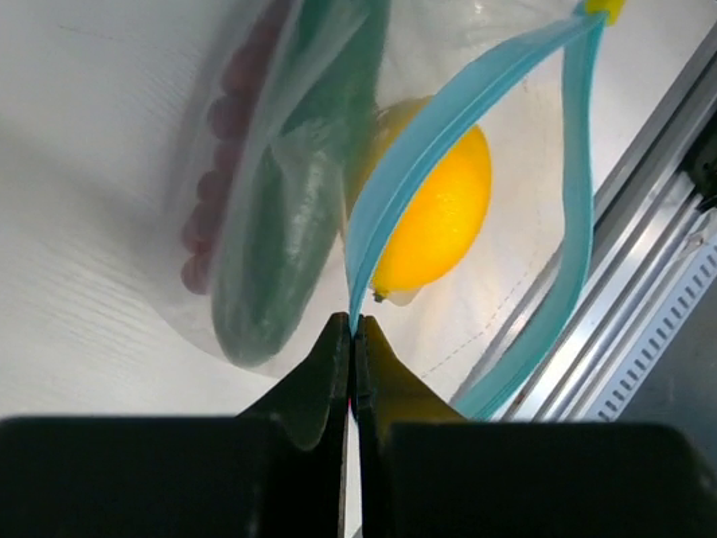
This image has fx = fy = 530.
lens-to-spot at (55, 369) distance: 26.8 cm.
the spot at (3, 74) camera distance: 22.7 cm.
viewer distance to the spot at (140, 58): 24.5 cm.
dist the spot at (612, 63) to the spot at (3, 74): 35.9 cm.
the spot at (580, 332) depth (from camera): 41.5 cm.
